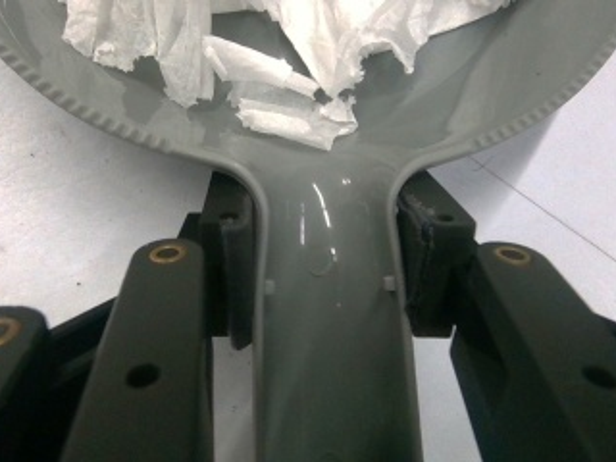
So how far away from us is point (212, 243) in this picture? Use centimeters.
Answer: 7 centimeters
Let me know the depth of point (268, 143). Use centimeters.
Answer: 10 centimeters
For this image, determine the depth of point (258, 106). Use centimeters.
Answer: 10 centimeters
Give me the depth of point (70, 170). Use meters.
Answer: 0.10 meters
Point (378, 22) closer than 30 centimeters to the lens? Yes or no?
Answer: Yes
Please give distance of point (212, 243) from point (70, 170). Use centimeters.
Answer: 6 centimeters
